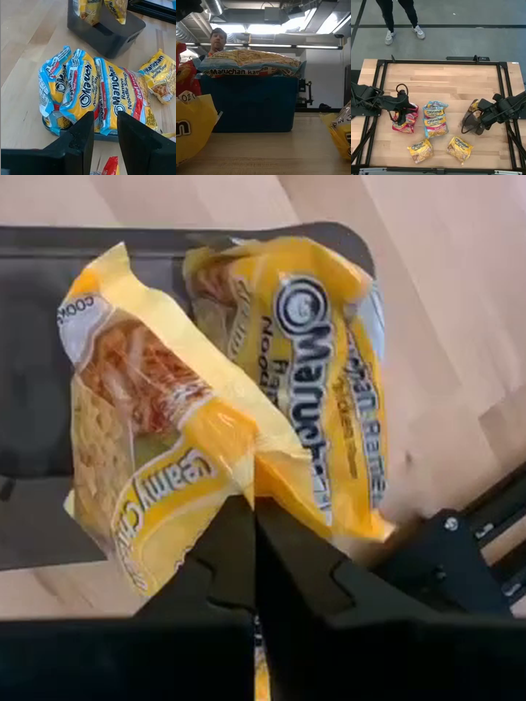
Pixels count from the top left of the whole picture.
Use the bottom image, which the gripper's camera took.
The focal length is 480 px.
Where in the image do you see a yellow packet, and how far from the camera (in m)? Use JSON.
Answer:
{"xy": [148, 423], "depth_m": 0.117}

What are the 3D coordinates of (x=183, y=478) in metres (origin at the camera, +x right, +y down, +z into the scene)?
(-0.019, 0.010, 0.112)

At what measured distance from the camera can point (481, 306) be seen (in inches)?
13.18

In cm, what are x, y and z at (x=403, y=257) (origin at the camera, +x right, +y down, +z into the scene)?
(8.9, -11.5, 31.1)

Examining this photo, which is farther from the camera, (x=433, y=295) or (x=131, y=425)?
(x=433, y=295)

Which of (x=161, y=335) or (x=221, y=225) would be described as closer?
(x=161, y=335)

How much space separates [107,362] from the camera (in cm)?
12.4

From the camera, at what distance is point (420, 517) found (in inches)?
13.65

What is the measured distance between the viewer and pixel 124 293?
12.3 centimetres

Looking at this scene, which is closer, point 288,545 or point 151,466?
point 288,545

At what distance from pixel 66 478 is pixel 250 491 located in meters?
0.197

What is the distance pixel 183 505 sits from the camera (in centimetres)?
11.3

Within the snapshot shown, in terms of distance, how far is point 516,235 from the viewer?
13.16 inches

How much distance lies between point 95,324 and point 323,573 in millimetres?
92

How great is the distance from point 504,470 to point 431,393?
87 mm

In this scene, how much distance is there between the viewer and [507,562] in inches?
14.24

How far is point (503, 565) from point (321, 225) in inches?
10.67

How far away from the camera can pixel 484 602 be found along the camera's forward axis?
0.263m
